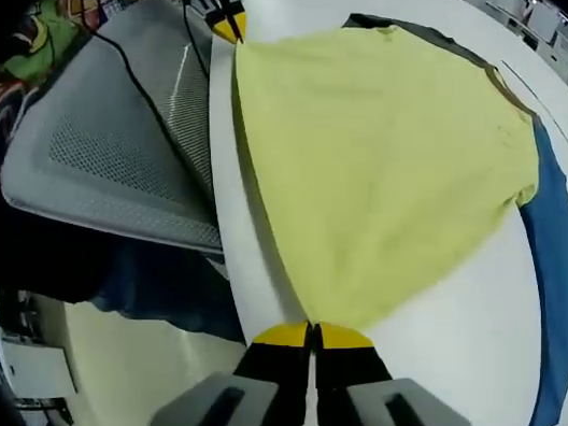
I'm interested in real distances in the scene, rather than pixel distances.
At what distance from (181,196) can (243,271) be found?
7.6cm

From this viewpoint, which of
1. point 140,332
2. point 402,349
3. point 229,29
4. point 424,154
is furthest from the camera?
point 140,332

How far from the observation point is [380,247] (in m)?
0.14

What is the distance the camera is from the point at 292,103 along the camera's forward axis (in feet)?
0.67

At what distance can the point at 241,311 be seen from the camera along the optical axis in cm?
14.0

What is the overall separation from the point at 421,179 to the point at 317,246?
10.0cm

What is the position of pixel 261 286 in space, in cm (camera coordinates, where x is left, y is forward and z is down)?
(1.5, 14.5, 4.9)

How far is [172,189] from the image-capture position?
0.16 m

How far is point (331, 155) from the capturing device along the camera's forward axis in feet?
0.57

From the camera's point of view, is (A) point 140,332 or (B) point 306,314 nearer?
(B) point 306,314

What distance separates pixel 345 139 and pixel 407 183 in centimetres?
6.3

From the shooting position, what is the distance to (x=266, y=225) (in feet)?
0.53

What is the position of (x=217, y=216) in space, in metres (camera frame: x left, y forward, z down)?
(0.051, 0.171, 0.003)

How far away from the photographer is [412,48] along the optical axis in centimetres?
23.2

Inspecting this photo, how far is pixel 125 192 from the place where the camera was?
12.2cm

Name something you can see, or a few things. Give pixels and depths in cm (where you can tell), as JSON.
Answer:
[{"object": "shirt", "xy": [383, 168], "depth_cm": 16.3}, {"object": "black cable", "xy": [136, 81]}, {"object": "chair", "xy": [113, 145]}]

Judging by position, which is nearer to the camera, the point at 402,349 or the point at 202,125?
the point at 402,349

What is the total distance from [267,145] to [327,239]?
96 mm
